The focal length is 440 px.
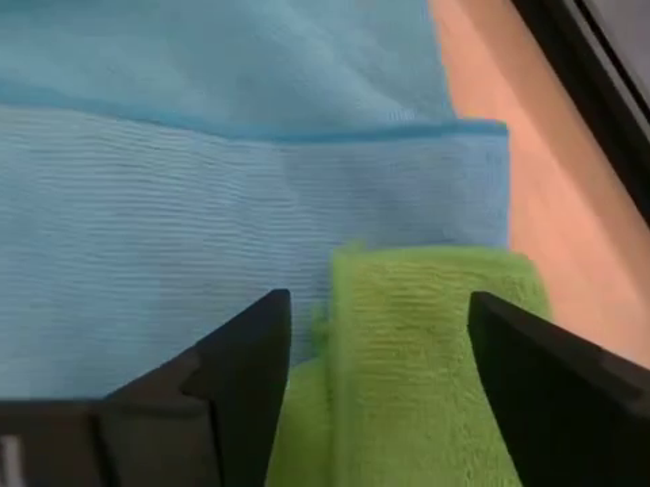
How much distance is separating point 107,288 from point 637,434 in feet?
0.377

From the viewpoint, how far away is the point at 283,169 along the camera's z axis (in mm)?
142

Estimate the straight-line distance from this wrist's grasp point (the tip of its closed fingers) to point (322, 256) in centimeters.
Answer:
3.5

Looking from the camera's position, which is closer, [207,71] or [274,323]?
[274,323]

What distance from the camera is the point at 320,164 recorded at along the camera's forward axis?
144 mm

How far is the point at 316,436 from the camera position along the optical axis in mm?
121

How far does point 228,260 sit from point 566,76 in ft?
0.610

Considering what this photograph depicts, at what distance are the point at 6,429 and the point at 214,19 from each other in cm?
14.5

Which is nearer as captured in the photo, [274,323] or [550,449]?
[550,449]

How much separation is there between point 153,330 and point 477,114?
15.3 cm

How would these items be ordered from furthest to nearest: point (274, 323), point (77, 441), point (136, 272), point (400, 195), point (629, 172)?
point (629, 172)
point (400, 195)
point (136, 272)
point (274, 323)
point (77, 441)

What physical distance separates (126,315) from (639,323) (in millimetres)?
208

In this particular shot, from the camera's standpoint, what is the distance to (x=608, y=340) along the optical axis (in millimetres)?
183

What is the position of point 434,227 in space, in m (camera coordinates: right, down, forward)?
(0.036, -0.005, 0.145)

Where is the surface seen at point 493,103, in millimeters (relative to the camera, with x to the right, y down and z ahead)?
(74, -62, 191)

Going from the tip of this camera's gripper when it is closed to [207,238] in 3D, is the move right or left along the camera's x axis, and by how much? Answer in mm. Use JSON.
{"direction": "left", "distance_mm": 46}

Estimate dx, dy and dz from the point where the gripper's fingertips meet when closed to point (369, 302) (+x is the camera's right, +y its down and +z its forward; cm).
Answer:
(0.1, -0.1, 2.0)

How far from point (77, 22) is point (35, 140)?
42 mm

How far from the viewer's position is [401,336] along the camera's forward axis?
127 mm

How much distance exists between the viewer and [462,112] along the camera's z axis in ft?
0.601

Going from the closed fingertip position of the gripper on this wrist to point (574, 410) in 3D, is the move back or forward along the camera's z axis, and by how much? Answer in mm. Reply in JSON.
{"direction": "back", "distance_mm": 47}

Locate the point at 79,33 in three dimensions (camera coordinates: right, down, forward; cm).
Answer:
(-7.5, -6.4, 13.4)

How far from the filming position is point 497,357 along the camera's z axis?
87mm

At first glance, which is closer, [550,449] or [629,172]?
[550,449]

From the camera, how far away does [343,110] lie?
0.149 meters

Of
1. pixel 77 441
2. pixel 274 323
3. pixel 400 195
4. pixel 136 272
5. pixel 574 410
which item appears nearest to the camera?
pixel 77 441

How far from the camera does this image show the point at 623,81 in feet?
0.671
